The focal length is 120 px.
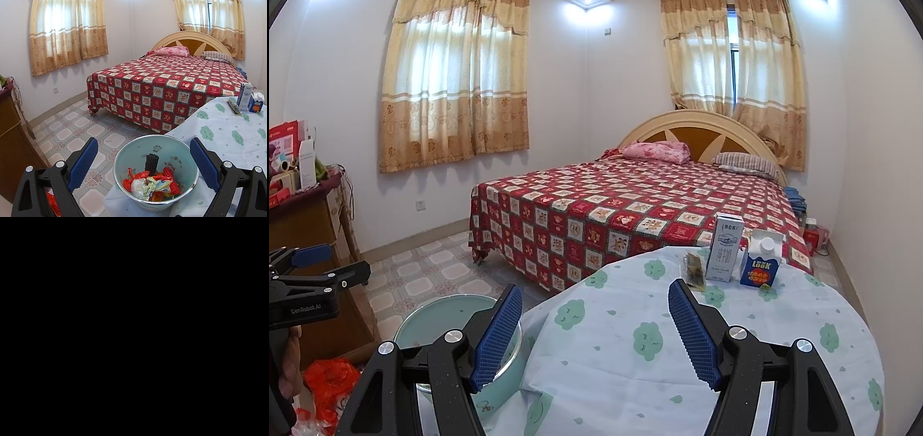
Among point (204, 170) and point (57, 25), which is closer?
point (204, 170)

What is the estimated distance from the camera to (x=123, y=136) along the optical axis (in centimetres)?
126.9

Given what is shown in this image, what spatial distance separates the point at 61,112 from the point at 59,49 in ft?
3.31

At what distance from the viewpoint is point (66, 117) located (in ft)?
5.47

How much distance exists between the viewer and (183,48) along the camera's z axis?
214.3 centimetres

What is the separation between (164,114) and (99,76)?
29.95 inches

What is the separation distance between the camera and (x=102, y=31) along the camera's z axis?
6.740 feet

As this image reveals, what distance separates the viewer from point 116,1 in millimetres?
2067

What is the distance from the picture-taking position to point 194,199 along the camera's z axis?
0.707ft

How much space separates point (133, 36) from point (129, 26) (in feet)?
1.07

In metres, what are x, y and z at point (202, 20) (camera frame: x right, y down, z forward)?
(1.397, -1.852, 1.810)

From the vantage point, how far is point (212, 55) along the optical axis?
5.804 ft

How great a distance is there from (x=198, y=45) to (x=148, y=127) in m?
2.15

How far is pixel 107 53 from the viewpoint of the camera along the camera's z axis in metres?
2.33

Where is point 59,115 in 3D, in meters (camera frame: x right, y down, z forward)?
(-1.196, 0.120, 1.735)

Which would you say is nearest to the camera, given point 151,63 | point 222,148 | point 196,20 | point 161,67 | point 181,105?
point 222,148

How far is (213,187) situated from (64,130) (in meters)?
1.66

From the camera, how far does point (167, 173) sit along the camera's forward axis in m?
0.38

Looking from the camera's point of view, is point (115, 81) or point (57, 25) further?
point (57, 25)

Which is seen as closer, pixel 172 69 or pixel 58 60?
pixel 172 69

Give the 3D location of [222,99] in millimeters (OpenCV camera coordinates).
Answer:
(449, -44, 509)

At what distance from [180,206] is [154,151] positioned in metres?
0.21

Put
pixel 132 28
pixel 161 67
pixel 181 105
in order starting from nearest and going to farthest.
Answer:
pixel 181 105 → pixel 161 67 → pixel 132 28
